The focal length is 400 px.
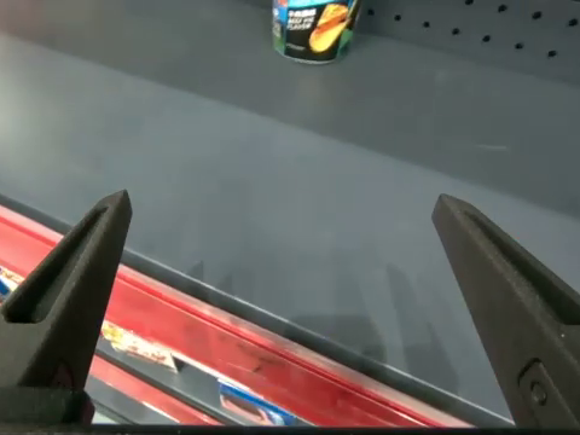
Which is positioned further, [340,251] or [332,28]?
[332,28]

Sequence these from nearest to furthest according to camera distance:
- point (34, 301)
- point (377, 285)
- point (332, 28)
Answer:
1. point (34, 301)
2. point (377, 285)
3. point (332, 28)

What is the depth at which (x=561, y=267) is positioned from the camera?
257mm

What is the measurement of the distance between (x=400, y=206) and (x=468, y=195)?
0.050 meters

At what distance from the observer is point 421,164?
29.5 centimetres

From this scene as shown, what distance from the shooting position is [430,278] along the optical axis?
0.815 ft

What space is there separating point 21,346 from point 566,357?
99 mm

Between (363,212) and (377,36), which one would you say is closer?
(363,212)

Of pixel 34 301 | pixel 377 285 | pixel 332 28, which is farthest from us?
pixel 332 28

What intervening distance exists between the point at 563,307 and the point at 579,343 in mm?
12

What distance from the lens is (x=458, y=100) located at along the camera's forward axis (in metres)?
0.353

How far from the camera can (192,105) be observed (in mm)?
307

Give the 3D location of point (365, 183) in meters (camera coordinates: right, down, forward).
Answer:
(0.052, -0.024, 0.281)

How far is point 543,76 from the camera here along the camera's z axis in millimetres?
383

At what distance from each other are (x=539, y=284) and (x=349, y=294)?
0.478 ft

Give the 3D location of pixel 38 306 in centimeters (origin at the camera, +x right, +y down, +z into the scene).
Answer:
(-5.3, 1.9, 7.9)

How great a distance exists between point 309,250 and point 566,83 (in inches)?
12.12

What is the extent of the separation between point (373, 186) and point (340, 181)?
0.078 feet

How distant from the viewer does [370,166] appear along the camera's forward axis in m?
0.291

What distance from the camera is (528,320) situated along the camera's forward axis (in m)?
0.086

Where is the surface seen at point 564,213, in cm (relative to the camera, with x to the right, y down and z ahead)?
(18.9, -0.3, 28.9)

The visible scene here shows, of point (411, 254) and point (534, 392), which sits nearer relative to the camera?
point (534, 392)

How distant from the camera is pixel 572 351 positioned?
0.077 meters
